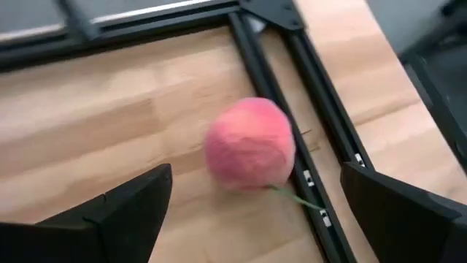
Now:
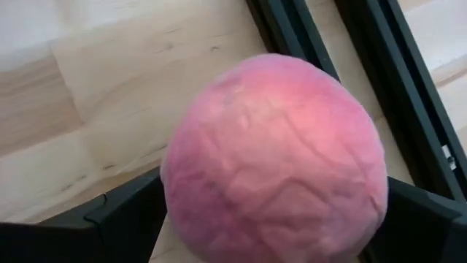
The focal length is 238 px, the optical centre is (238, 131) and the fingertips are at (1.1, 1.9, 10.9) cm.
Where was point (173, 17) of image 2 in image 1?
[208, 81]
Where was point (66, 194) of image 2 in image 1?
[150, 163]
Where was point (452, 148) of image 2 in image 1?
[361, 155]
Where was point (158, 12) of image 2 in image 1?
[201, 78]
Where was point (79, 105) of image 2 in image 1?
[160, 121]
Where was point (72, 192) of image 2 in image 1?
[153, 162]
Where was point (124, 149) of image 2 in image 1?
[180, 143]
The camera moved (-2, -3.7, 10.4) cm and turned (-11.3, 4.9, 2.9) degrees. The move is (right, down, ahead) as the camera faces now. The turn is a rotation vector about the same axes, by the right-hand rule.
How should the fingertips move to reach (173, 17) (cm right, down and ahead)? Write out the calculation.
In image 1: (208, 81)
Lens distortion: small
With the camera's turn undone = (208, 81) rotated by (11.3, -4.9, -2.9) degrees = (180, 30)
Shift in y = 30 - 17 = 13 px
Pixels from centre = 30 - 131 = -101 px
Depth = (focal length × move down - pixels from centre × move ahead) / shift = (238 × (-3.7) - (-101) × 10.4) / 13 = (-880.6 - (-1050.4)) / 13 = 169.8 / 13 = 13.1 cm
Right of the camera = (x - centre x) × depth / focal length = (173 - 238) × 13.1 / 238 = -3.6 cm
Down from the camera = (y - centre y) × depth / focal length = (17 - 131) × 13.1 / 238 = -6.3 cm
Offset = (right, down, depth) - fingertips = (-3.6, -6.3, 13.1) - (1.1, 1.9, 10.9) = (-4.7, -8.2, 2.2) cm
Would the fingertips close on that exact spot? no
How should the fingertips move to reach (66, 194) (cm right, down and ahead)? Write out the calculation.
In image 1: (150, 163)
Lens distortion: small
With the camera's turn undone = (150, 163) rotated by (11.3, -4.9, -2.9) degrees = (128, 121)
Shift in y = 121 - 194 = -73 px
Pixels from centre = 121 - 131 = -10 px
Depth = (focal length × move down - pixels from centre × move ahead) / shift = (238 × (-3.7) - (-10) × 10.4) / (-73) = (-880.6 - (-104)) / (-73) = -776.6 / (-73) = 10.6 cm
Right of the camera ≈ -7.8 cm
Down from the camera ≈ 2.9 cm
Offset = (right, down, depth) - fingertips = (-7.8, 2.9, 10.6) - (1.1, 1.9, 10.9) = (-8.9, 1.0, -0.3) cm
Would the fingertips close on that exact spot? no
